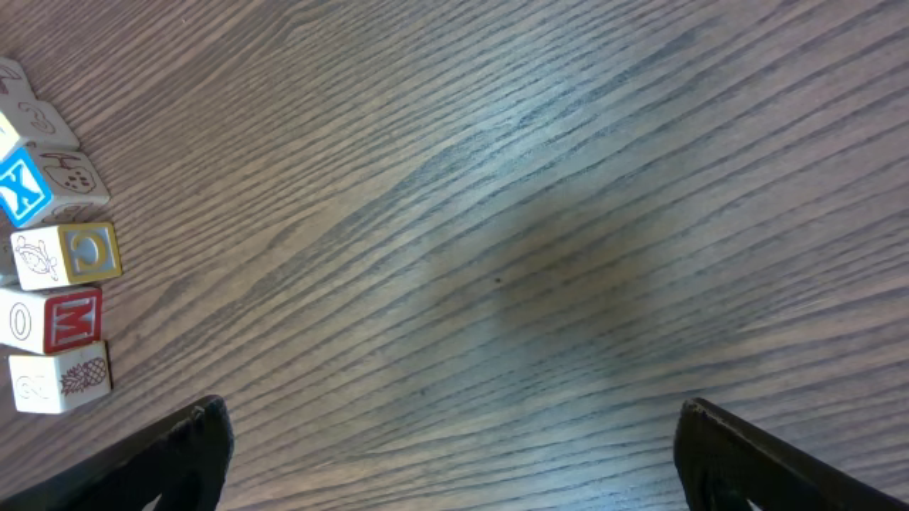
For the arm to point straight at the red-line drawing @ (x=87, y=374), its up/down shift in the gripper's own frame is 91 mm down.
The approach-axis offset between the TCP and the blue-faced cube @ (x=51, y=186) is 140 mm.
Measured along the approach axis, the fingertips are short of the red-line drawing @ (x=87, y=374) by 124 mm.
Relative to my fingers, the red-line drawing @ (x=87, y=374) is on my left.
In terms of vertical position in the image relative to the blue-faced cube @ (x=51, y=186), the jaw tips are further down.
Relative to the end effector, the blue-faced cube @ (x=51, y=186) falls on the left.
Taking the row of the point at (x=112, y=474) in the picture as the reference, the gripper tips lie above it.
